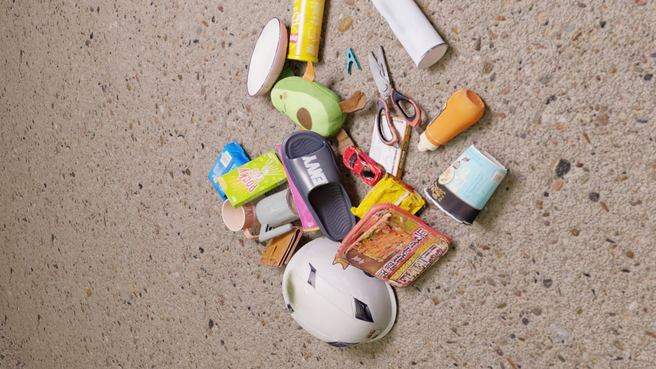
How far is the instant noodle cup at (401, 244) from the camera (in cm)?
94.4
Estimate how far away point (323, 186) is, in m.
0.967
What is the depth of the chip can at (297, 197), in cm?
107.9
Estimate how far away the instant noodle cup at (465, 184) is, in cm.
85.7
